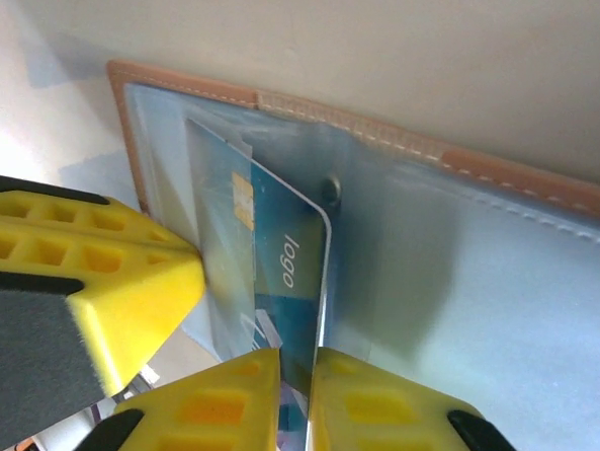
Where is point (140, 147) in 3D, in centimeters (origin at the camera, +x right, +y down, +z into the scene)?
(-4.9, -2.4, 11.9)

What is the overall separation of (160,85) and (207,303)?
0.224 ft

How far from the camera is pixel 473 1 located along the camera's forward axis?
0.05m

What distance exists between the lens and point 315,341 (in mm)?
85

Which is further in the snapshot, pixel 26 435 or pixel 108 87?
pixel 108 87

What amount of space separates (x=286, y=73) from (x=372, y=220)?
34 mm

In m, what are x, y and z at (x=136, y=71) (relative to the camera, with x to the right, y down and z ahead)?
(-0.047, -0.044, 0.113)

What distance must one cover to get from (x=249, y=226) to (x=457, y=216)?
0.157 feet

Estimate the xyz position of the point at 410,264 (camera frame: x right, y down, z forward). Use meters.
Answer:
(0.021, 0.007, 0.075)

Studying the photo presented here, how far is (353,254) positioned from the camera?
0.08 meters

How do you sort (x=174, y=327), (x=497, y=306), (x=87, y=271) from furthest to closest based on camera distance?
(x=174, y=327), (x=87, y=271), (x=497, y=306)

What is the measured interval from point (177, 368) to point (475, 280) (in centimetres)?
18.6

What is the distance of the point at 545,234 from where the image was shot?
58mm

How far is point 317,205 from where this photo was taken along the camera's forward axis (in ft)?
0.25

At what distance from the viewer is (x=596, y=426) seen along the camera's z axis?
6.4 centimetres

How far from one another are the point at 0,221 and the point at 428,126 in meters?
0.10

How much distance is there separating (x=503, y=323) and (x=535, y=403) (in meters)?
0.02

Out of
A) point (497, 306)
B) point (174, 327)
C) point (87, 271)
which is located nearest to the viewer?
point (497, 306)

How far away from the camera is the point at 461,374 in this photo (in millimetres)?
78

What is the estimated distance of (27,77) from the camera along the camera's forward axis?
0.597ft

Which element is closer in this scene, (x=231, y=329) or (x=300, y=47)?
(x=300, y=47)

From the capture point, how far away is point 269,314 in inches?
3.92

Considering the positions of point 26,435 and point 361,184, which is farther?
point 26,435
